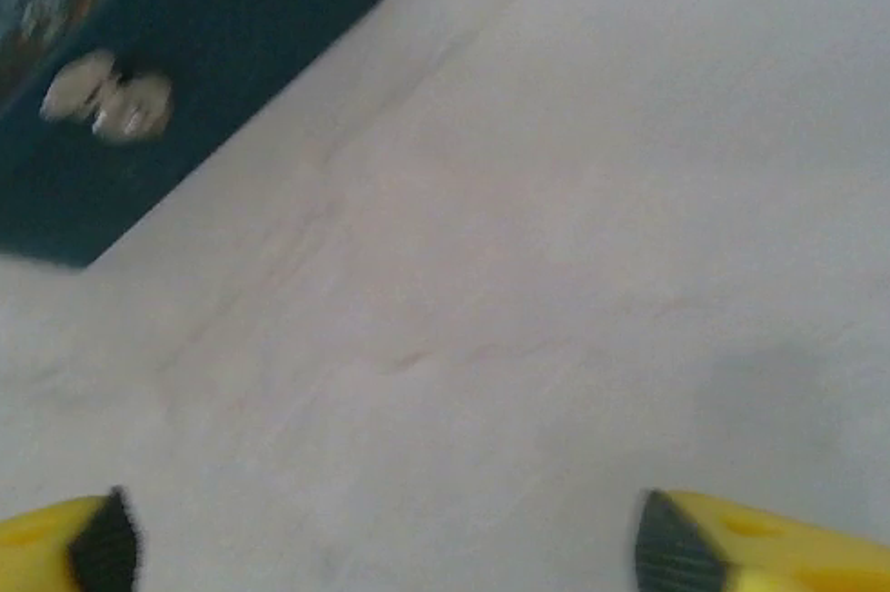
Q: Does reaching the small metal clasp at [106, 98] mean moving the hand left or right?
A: left
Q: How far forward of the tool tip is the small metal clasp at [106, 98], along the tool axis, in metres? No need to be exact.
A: 0.14 metres
